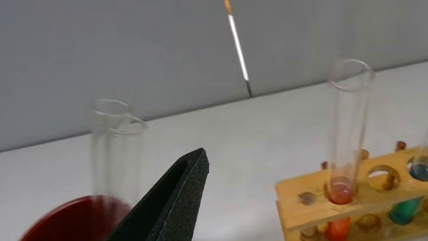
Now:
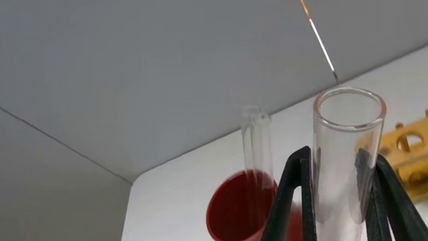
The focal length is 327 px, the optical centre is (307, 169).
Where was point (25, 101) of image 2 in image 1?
out of view
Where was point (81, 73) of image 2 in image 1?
out of view
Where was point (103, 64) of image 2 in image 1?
out of view
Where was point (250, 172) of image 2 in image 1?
[100, 199]
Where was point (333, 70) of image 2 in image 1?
[247, 79]
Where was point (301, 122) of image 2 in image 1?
[197, 136]
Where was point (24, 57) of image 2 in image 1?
out of view
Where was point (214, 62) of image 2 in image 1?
[79, 29]
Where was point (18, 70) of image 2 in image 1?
out of view
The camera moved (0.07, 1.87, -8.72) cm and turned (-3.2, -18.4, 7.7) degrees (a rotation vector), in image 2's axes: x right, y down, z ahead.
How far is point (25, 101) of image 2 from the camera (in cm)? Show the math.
Match in image 1: out of view, so can't triangulate
Estimated depth ≈ 42.0 cm
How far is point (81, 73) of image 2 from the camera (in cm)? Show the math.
Match in image 1: out of view, so can't triangulate
Estimated depth ≈ 40.4 cm
